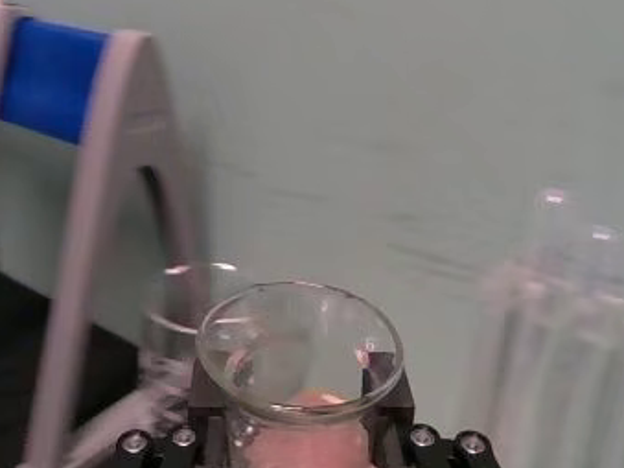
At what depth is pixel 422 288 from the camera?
1.474 feet

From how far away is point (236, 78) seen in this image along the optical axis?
0.482 metres

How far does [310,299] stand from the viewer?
168 millimetres

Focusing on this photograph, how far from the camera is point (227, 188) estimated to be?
1.688 ft

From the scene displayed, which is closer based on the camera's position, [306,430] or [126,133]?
[306,430]

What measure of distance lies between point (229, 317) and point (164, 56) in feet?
1.279

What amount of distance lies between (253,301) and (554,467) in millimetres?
325

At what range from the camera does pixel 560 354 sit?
40.8 centimetres

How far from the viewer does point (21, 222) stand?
66.4cm

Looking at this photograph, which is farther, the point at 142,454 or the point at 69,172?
the point at 69,172

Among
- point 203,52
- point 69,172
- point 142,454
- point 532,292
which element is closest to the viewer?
point 142,454

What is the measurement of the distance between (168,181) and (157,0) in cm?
14.2

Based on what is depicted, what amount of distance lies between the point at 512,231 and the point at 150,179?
220 millimetres

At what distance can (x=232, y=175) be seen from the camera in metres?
0.508

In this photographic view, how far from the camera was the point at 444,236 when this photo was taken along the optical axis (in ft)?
1.415

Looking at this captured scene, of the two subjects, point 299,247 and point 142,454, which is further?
point 299,247

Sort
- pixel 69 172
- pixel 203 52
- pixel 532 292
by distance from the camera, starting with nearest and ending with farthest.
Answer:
1. pixel 532 292
2. pixel 203 52
3. pixel 69 172

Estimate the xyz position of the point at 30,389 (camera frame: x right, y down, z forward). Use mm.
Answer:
(-209, 115, 538)

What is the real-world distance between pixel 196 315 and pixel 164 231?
0.202ft

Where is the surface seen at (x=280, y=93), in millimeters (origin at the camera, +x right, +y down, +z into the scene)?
(-21, -92, 466)

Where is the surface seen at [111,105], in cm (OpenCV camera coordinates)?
(-11.4, -7.3, 40.1)

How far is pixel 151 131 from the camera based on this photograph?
1.410ft

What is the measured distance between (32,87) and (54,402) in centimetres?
19.5
